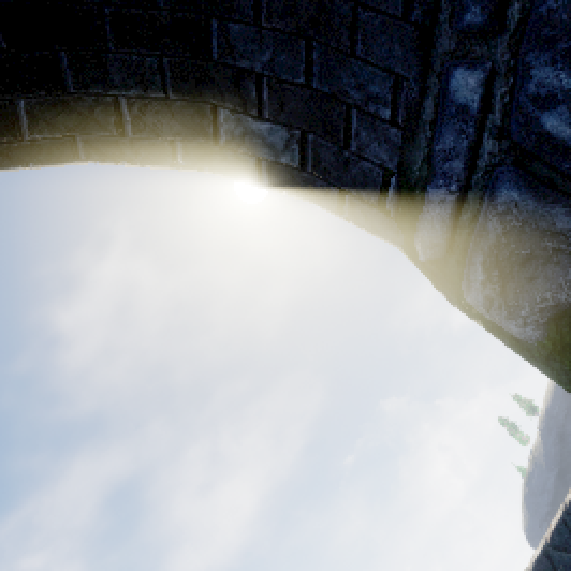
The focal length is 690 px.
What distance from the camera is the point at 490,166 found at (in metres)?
1.81

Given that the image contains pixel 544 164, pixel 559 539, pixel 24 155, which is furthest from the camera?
pixel 559 539

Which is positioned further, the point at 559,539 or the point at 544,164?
the point at 559,539

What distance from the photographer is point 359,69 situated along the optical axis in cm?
201

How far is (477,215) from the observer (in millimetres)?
1942

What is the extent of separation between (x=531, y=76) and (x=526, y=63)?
0.11 feet

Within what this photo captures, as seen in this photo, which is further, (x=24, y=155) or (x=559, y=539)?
(x=559, y=539)

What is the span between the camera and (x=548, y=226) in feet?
5.75

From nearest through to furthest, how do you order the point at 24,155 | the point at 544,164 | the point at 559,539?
the point at 544,164, the point at 24,155, the point at 559,539

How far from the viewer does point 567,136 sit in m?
1.57

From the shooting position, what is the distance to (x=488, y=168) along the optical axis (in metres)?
1.82

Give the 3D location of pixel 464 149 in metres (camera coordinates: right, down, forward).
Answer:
(0.51, -0.39, 1.86)

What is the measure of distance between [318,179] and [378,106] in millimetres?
452

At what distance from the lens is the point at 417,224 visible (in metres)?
2.18

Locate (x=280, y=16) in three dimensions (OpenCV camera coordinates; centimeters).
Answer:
(-1, -83, 206)

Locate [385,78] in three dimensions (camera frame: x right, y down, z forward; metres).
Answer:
(0.30, -0.62, 1.95)

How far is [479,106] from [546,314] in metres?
0.63

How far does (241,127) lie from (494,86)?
1.02m

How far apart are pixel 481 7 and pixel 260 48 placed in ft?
2.66

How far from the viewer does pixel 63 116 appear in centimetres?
250

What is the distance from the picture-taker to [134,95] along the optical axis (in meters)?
2.43

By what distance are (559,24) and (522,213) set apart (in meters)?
0.54
